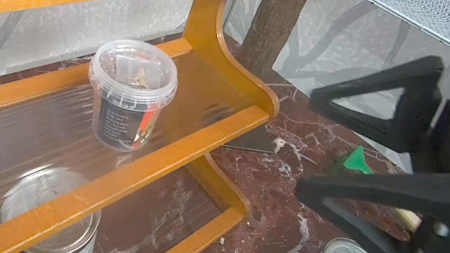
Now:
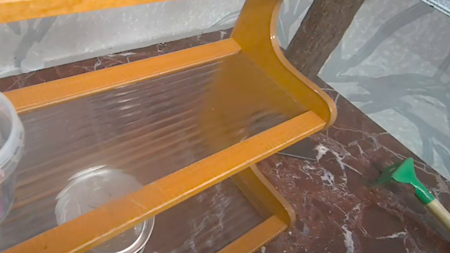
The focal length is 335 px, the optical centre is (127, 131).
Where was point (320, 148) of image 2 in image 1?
[279, 141]
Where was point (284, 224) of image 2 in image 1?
[241, 215]
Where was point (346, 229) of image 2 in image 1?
[301, 217]
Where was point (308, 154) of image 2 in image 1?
[266, 147]
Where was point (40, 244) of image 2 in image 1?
out of view
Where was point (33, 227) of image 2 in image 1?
out of view
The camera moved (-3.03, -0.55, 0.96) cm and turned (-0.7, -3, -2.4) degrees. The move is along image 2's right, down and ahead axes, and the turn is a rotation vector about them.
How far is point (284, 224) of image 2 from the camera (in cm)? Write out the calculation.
In image 1: (241, 215)
Lens distortion: small, but non-square pixels can throw off triangulation
Depth ~ 41.8 cm
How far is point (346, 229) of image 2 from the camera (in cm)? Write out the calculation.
In image 1: (301, 217)
Lens distortion: small, but non-square pixels can throw off triangulation
Depth ~ 46.2 cm
